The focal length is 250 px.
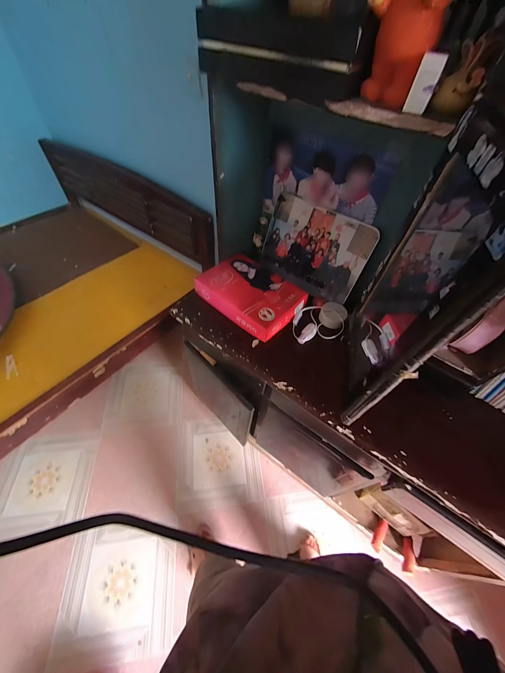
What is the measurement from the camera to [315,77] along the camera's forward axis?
0.674m

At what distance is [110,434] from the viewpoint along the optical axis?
1.421m

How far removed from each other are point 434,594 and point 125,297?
2211mm

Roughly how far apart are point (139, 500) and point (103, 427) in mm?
450

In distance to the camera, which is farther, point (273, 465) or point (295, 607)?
point (273, 465)

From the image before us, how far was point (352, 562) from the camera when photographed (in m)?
0.231

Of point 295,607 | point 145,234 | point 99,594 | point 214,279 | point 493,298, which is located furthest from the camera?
point 145,234

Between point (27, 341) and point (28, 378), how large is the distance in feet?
0.670

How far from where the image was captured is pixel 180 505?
4.015 feet

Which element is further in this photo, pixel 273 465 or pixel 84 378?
pixel 273 465

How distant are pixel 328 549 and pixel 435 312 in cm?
133.2

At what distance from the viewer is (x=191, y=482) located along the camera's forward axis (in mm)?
1288

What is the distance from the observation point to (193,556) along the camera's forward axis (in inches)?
42.74

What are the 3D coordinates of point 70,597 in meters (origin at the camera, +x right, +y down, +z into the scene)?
(-0.726, 1.043, 1.008)

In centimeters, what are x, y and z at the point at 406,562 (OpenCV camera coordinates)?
(67.5, 98.7, 110.1)

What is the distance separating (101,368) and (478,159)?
138.4 centimetres

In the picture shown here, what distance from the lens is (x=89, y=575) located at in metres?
1.045

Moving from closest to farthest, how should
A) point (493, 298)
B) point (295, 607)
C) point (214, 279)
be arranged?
1. point (295, 607)
2. point (493, 298)
3. point (214, 279)

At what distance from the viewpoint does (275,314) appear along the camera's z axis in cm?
85.3

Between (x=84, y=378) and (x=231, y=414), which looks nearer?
(x=84, y=378)

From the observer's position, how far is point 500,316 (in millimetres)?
607

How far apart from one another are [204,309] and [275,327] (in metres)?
0.270

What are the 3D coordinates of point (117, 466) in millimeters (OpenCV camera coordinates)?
(-722, 697, 1348)
